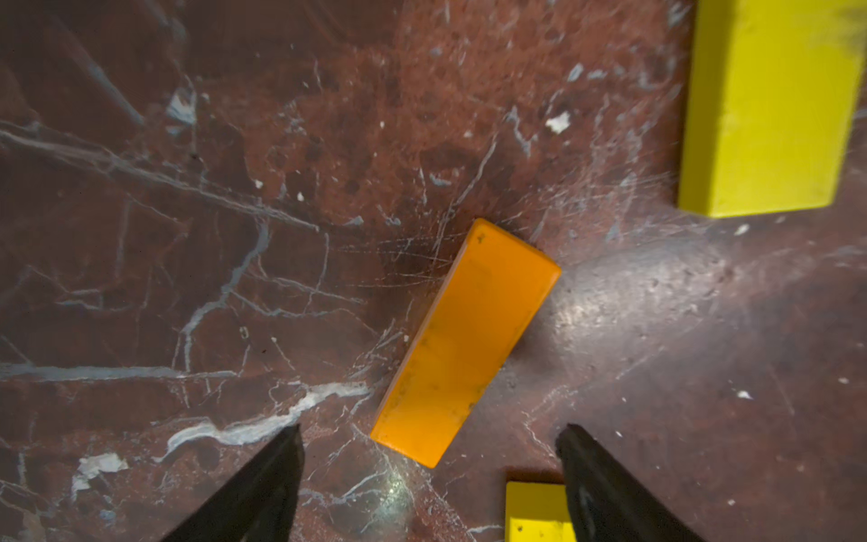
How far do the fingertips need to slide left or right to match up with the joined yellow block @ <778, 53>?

I'd say 8.0 cm to the right.

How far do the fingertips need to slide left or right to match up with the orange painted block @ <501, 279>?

I'd say 2.1 cm to the right.

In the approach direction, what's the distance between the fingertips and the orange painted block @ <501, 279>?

2.0 cm.

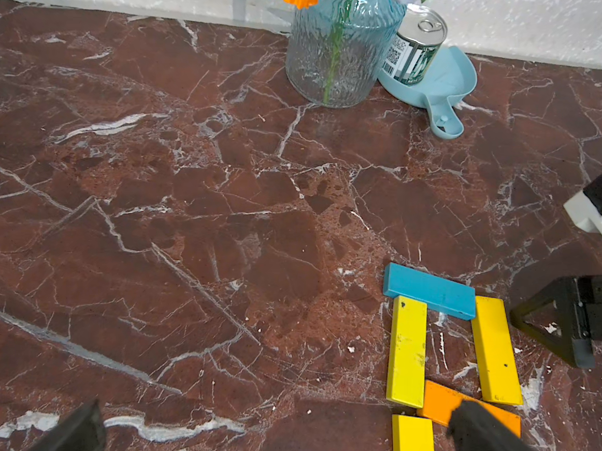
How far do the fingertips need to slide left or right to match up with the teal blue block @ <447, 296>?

I'd say 17.0 cm to the right.

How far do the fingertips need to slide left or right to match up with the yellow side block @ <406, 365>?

I'd say 11.6 cm to the right.

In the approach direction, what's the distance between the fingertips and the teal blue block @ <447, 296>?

21.6 cm.

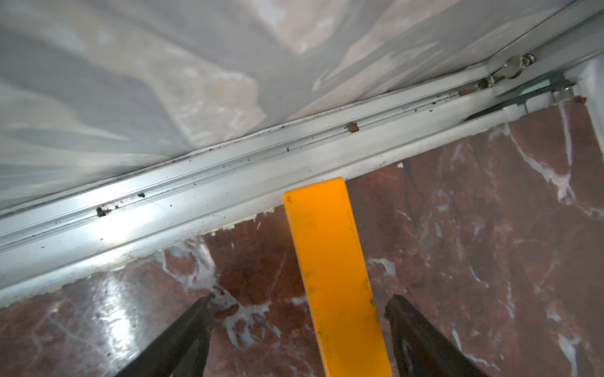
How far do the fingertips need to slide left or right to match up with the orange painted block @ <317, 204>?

I'd say 0.7 cm to the right.

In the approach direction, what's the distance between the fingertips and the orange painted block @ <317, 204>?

1.7 cm.

